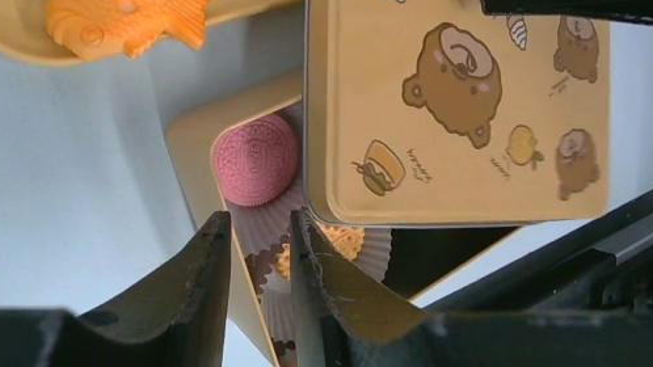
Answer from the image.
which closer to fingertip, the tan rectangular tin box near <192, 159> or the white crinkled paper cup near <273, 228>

the tan rectangular tin box

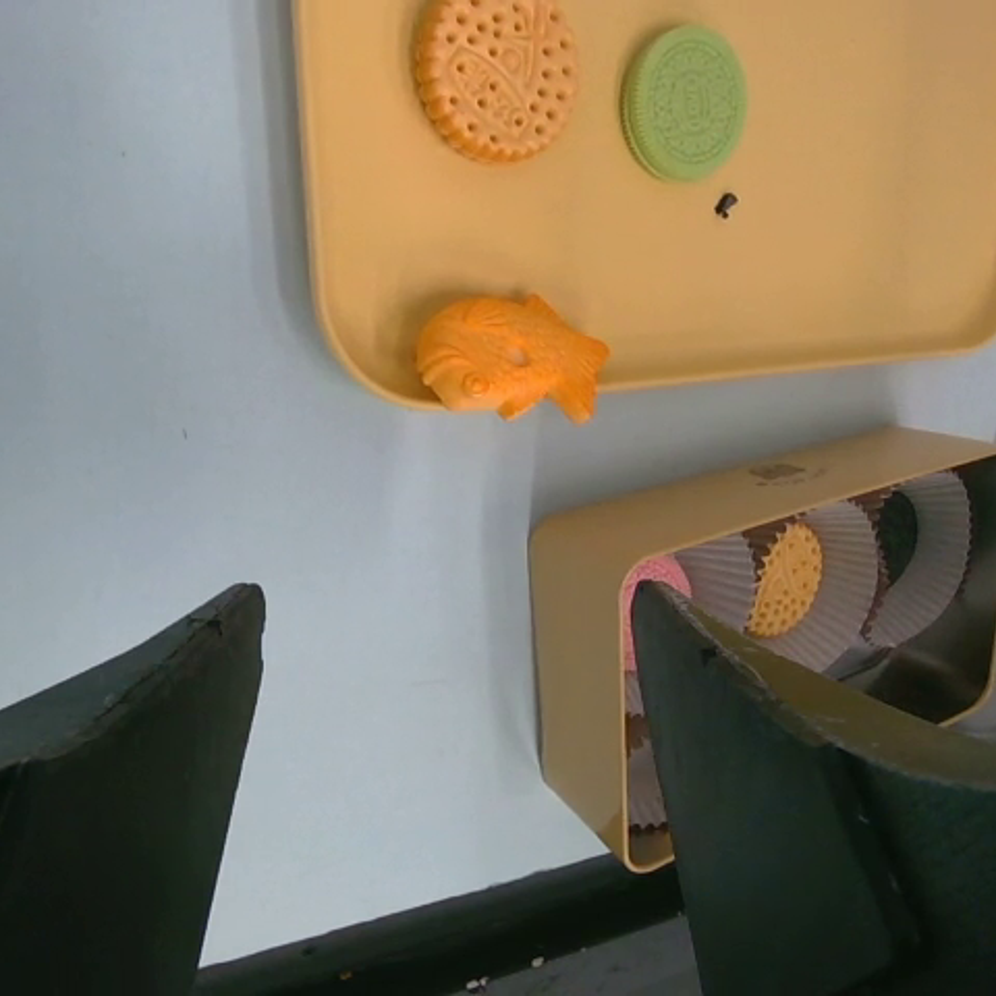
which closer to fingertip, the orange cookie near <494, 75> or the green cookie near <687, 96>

the orange cookie

